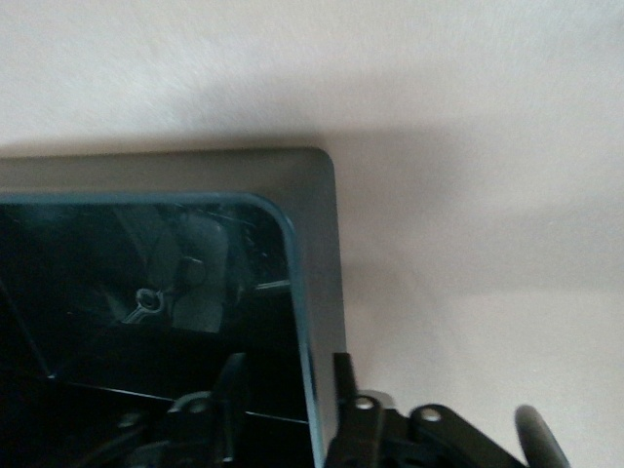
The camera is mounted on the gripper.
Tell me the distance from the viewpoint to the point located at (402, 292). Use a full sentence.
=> The z-distance from the camera to the point located at (402, 292) is 24.1 cm.
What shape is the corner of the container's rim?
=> The corner of the rim is rounded.
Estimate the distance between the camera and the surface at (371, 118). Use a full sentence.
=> From the viewpoint of this photo, the surface at (371, 118) is 20.1 cm away.
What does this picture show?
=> It shows a close view of the corner of a dark, open-topped container on a pale surface, with black gripper parts along the bottom edge.
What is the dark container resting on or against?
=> The dark container is against a plain, pale surface.
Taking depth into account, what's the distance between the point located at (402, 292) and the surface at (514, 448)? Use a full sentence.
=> The distance from the point located at (402, 292) to the surface at (514, 448) is 14.5 cm.
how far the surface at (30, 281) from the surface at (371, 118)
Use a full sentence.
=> From the surface at (30, 281) to the surface at (371, 118) it is 27.6 cm.
